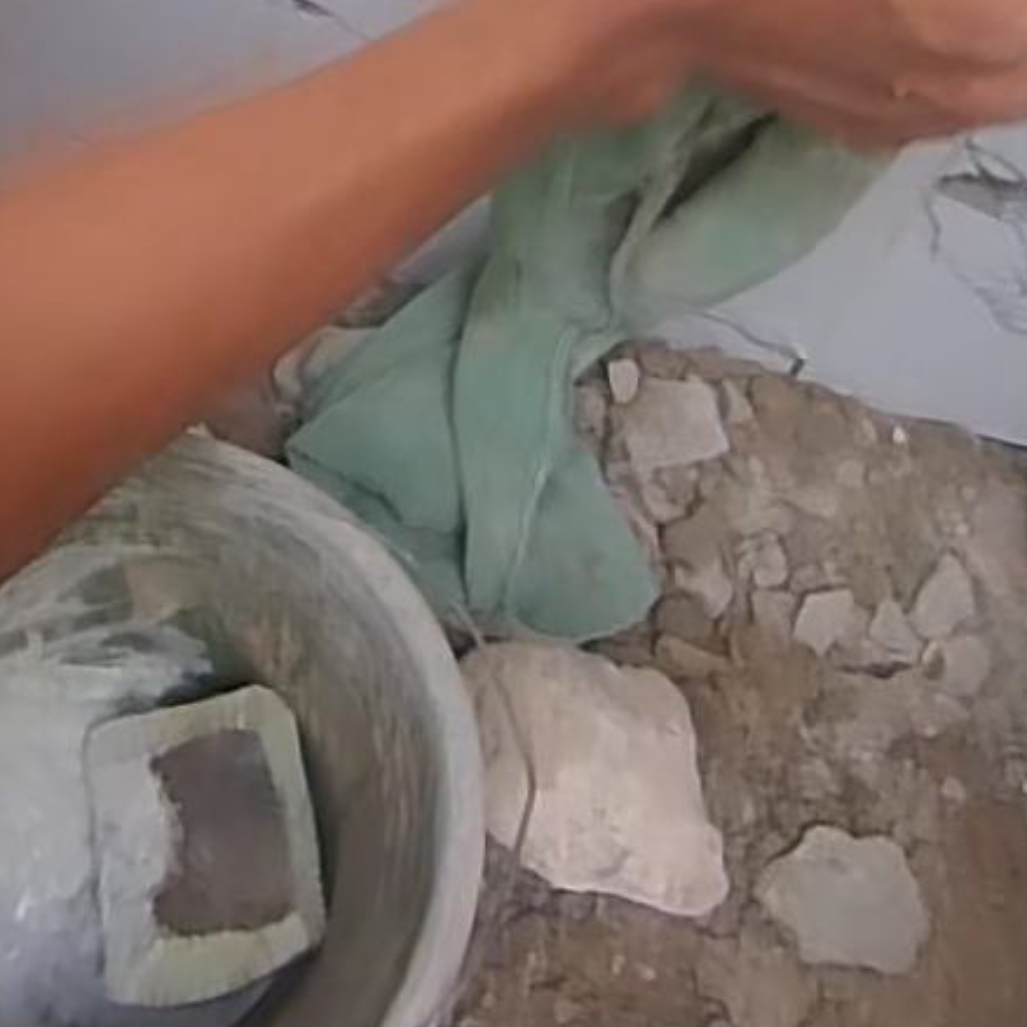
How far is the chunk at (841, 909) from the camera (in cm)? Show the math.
Edges: (756, 899), (924, 900)
Real size ≈ 7.1 cm
Size in the image = sqrt((924 - 756)^2 + (900 - 899)^2) = 168 px
Focal length ≈ 1380 px
Depth = focal length * real size / size in the image = 1380 * 7.1 / 168 = 58.3 cm
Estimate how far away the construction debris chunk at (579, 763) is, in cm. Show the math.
Edges: (595, 654), (595, 894)
Real size ≈ 9.9 cm
Size in the image = 894 - 654 = 240 px
Depth = focal length * real size / size in the image = 1380 * 9.9 / 240 = 56.9 cm
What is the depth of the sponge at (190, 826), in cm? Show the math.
Edges: (208, 696), (208, 1002)
Real size ≈ 11.9 cm
Size in the image = 1002 - 696 = 306 px
Depth = focal length * real size / size in the image = 1380 * 11.9 / 306 = 53.7 cm
